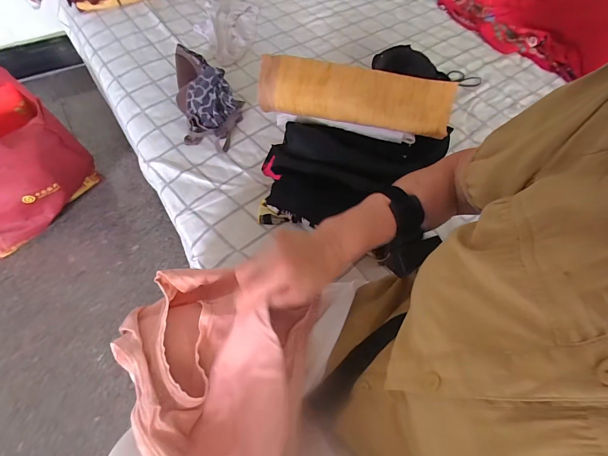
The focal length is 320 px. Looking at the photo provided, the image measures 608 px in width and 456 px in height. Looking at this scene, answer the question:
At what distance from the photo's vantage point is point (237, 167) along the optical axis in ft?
2.059

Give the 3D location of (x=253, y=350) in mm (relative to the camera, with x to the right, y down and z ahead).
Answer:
(-50, 121, 319)

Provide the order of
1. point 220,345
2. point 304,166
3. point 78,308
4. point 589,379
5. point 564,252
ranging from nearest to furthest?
point 589,379 < point 564,252 < point 220,345 < point 304,166 < point 78,308

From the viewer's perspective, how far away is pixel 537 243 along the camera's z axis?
18.9 cm

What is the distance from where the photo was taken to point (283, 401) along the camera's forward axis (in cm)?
30.3

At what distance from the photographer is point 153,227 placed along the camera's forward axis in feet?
3.330

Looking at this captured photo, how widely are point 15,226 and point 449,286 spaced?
1.151m

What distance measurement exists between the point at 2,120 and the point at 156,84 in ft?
1.856

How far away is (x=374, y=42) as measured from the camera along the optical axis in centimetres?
90.5

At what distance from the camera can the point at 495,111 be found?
77.8 centimetres

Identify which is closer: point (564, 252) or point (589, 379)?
point (589, 379)

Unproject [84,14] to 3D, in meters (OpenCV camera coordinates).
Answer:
(-0.630, -0.614, 0.925)

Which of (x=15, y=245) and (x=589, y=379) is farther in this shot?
(x=15, y=245)

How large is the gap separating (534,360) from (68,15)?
135.6cm

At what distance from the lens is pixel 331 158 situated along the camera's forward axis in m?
0.524

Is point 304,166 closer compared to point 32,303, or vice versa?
point 304,166

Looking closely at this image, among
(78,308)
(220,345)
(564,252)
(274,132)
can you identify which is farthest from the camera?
(78,308)

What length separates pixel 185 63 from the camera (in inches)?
27.72

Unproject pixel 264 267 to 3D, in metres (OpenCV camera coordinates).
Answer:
(-0.038, 0.038, 0.310)

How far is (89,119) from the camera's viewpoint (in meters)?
1.352

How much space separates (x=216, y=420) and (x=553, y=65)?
1140 millimetres

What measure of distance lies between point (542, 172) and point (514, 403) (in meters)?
0.160

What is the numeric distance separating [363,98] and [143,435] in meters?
0.508
